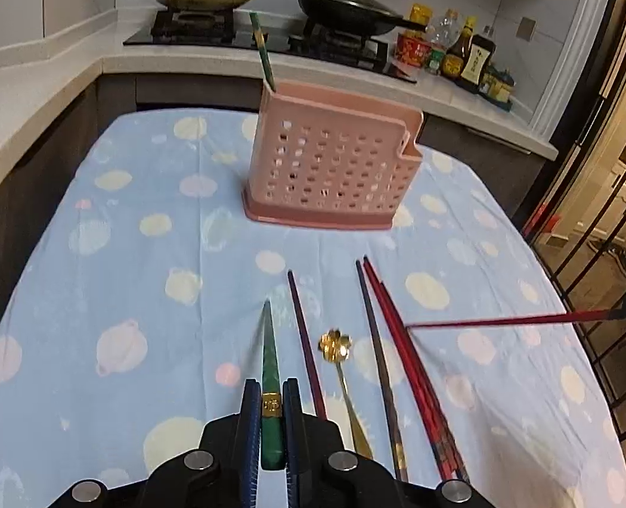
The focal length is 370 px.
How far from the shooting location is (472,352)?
346 millimetres

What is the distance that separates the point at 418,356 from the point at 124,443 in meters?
0.261

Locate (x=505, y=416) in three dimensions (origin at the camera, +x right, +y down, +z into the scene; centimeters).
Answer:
(19.3, 15.1, 29.8)

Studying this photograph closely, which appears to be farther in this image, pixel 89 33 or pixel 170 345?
pixel 89 33

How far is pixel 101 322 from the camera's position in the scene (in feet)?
0.853

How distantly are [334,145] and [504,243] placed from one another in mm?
347

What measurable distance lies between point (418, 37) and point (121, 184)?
49.80 inches

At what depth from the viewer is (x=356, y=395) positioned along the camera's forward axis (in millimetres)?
279

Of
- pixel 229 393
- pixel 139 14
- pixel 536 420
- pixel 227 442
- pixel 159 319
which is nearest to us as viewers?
pixel 227 442

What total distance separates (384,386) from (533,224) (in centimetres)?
116.3

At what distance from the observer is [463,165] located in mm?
688

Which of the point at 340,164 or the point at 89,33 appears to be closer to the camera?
the point at 340,164

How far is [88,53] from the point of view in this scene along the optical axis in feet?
2.056

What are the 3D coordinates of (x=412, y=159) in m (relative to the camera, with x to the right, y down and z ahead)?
(0.111, -0.105, 0.386)

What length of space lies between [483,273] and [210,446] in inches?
17.80

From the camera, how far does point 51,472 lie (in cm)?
16.4

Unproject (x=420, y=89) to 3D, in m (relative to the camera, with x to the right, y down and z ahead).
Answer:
(0.291, -0.439, 0.880)

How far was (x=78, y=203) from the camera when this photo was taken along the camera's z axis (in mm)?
350

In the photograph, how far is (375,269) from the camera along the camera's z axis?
15.57 inches

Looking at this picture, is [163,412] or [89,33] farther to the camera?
[89,33]

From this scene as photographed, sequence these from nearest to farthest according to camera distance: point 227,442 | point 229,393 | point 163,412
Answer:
point 227,442 → point 163,412 → point 229,393

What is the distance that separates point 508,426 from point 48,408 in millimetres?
398

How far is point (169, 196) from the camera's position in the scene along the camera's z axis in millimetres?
393
